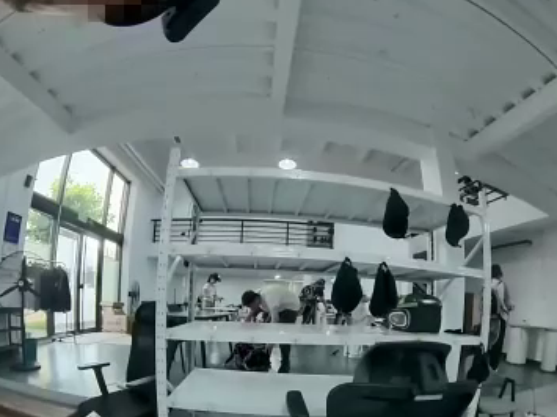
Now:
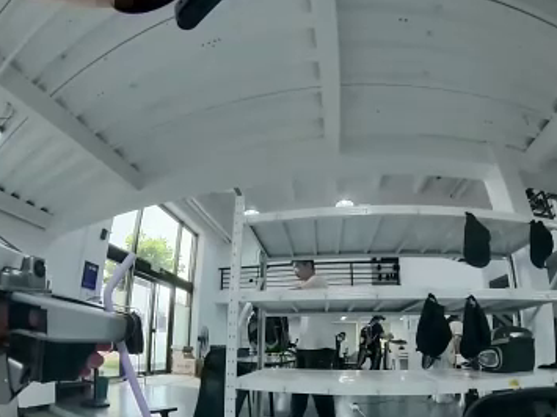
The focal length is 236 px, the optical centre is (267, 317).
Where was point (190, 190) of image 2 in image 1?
[125, 136]
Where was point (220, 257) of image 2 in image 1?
[153, 208]
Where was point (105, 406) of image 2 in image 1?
[36, 369]
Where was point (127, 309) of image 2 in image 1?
[53, 264]
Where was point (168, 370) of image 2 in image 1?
[98, 328]
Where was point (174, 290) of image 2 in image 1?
[103, 242]
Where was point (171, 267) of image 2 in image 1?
[100, 217]
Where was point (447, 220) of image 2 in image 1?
[373, 193]
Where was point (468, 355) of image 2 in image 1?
[378, 314]
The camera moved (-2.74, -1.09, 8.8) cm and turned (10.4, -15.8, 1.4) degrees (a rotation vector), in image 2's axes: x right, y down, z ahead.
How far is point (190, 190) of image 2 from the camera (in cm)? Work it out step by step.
Same point in image 1: (125, 136)
Lens distortion: too large to triangulate
Depth ≈ 198.8 cm
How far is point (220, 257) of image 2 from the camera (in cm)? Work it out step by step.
Same point in image 1: (153, 208)
Lens distortion: too large to triangulate
Depth ≈ 717.3 cm
